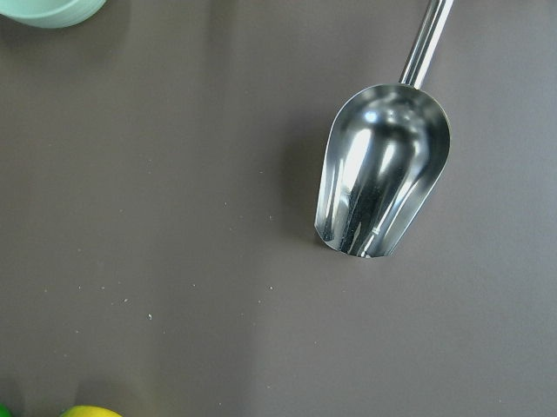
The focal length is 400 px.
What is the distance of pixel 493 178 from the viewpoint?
354 mm

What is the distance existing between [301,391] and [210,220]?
17.0cm

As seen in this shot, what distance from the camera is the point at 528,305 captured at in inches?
13.52

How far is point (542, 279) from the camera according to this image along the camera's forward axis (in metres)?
0.344

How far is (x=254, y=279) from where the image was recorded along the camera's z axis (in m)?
0.360

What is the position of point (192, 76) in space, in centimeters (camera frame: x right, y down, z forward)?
(-8.2, -12.4, 37.9)

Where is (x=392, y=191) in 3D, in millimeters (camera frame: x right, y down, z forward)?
(94, -13, 335)

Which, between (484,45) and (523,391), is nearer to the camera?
(523,391)

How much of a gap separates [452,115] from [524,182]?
0.085 metres

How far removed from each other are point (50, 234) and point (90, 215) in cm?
4.1

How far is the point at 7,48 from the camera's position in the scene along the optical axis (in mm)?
393

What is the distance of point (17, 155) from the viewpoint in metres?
0.383

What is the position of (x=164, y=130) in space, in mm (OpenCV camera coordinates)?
(-107, -72, 376)

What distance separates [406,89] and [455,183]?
0.321 feet

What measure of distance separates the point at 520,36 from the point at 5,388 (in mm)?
568

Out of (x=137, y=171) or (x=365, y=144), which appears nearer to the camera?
(x=365, y=144)

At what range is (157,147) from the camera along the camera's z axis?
0.375 metres

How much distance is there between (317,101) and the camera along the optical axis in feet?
1.213

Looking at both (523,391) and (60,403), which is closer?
(523,391)

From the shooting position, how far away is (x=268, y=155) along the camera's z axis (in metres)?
0.368

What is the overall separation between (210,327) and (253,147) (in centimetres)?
16.8
